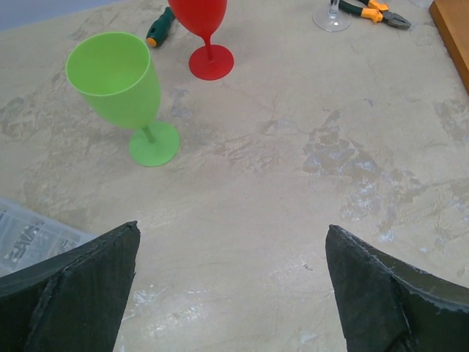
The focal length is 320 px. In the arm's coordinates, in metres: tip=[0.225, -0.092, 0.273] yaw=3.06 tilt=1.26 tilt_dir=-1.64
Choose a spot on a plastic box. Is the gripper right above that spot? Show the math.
Plastic box: pixel (1, 238)
Spot straight below the gripper: (247, 285)
Gap right in the picture ≈ -0.315 m
Gap up in the picture ≈ 0.056 m
Picture right, in the arm's axes = (cos(yaw), sin(yaw)) = (cos(3.06), sin(3.06)) = (-0.997, 0.082)
Picture up, in the arm's axes = (-sin(yaw), cos(yaw)) = (-0.082, -0.997)
Move = gap right × picture right + gap up × picture up = -0.315 × (-0.997, 0.082) + 0.056 × (-0.082, -0.997) = (0.309, -0.082) m
New position = tip + move = (0.225, -0.092) + (0.309, -0.082) = (0.534, -0.174) m
Distance to move = √(0.309² + (-0.082)²) = 0.320 m
Lined up (within 0.02 m)? 0.320 ≥ 0.02, so no
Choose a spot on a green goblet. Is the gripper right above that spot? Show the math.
Green goblet: pixel (109, 66)
Spot straight below the gripper: (247, 285)
Gap right in the picture ≈ -0.153 m
Gap up in the picture ≈ 0.221 m
Picture right, in the arm's axes = (cos(yaw), sin(yaw)) = (cos(3.06), sin(3.06)) = (-0.997, 0.082)
Picture up, in the arm's axes = (-sin(yaw), cos(yaw)) = (-0.082, -0.997)
Move = gap right × picture right + gap up × picture up = -0.153 × (-0.997, 0.082) + 0.221 × (-0.082, -0.997) = (0.134, -0.233) m
New position = tip + move = (0.225, -0.092) + (0.134, -0.233) = (0.359, -0.325) m
Distance to move = √(0.134² + (-0.233)²) = 0.269 m
Lined up (within 0.02 m)? 0.269 ≥ 0.02, so no
